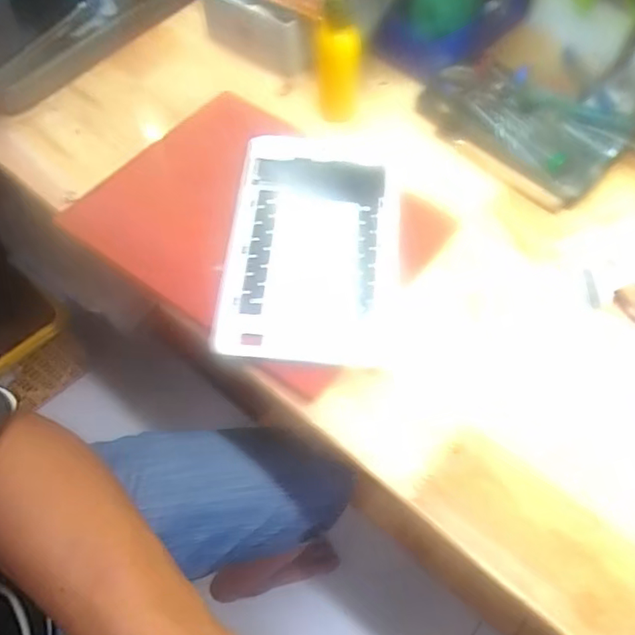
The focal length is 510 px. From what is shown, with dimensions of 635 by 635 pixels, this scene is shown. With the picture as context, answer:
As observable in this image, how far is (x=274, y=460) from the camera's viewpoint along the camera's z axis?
55.3 cm

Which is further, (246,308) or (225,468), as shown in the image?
(225,468)

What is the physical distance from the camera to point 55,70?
0.48 metres

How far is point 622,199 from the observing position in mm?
406

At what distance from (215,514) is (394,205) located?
1.145 ft

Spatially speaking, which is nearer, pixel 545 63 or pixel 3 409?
pixel 3 409

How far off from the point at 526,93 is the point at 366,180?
0.17m

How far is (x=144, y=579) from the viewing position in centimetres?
22.7

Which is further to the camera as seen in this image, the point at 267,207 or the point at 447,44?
the point at 447,44

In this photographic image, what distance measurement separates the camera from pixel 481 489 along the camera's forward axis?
0.31m

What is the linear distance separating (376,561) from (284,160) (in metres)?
0.77

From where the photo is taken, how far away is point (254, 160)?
0.43m

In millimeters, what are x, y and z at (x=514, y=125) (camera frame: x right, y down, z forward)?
(173, -165, 450)

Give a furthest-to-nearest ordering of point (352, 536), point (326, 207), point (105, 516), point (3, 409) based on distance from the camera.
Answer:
point (352, 536) → point (326, 207) → point (3, 409) → point (105, 516)

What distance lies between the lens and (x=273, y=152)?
441 millimetres

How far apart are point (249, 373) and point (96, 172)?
226mm

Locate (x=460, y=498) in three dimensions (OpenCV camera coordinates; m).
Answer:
(0.091, 0.115, 0.308)

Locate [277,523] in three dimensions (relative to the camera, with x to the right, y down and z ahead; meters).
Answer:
(-0.043, 0.226, 0.546)

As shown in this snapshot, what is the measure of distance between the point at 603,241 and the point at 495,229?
86mm

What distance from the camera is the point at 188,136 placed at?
43.2 centimetres

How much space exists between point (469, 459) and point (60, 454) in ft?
0.80

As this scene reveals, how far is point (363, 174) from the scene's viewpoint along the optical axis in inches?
16.84

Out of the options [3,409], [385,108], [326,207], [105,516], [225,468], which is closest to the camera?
[105,516]
